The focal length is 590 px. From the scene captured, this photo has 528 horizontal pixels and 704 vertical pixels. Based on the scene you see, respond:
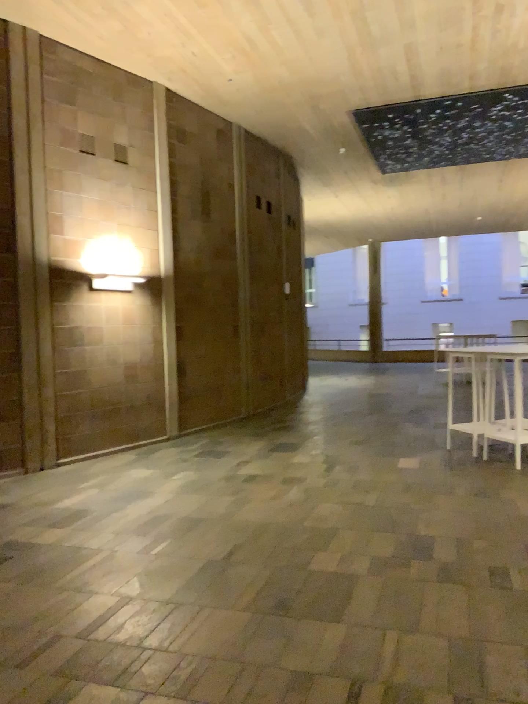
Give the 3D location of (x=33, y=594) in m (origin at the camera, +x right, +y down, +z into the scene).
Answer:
(-1.30, 1.42, 3.33)

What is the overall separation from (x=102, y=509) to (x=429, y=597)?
109 inches

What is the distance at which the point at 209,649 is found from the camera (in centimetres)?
268

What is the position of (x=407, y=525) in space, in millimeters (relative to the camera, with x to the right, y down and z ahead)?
(1029, 1292, 4191)

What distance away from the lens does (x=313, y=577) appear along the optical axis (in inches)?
134

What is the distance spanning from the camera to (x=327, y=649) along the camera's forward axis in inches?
104

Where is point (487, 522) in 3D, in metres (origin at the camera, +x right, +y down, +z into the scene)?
(1.60, 1.27, 4.19)

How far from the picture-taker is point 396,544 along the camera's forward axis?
3.85 meters

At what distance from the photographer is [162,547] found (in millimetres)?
3926

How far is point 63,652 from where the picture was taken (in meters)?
2.70

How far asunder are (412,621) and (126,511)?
2.60 meters

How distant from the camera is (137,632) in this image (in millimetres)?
2846

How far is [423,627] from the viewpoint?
9.21 feet

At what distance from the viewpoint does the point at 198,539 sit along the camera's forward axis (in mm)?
4059
